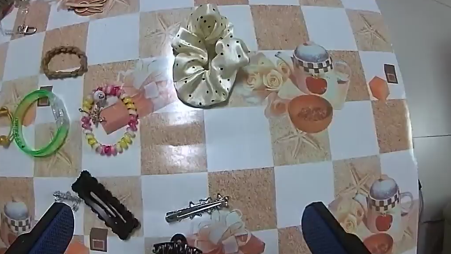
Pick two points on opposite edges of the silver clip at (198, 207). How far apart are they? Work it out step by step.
Physical span: about 6.5 cm
Opposite edges: (165, 217), (228, 199)
Apparent span = sqrt((228 - 165)^2 + (217 - 199)^2) = 66 px
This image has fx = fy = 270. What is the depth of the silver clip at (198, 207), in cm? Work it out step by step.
Distance from the camera = focal length * physical span / apparent span = 270 * 6.5 / 66 = 26.6 cm
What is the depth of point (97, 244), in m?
0.256
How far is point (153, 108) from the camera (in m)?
0.282
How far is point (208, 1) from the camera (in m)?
0.303
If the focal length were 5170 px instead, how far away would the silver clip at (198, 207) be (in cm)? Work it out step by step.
Distance from the camera = focal length * physical span / apparent span = 5170 * 6.5 / 66 = 509.2 cm
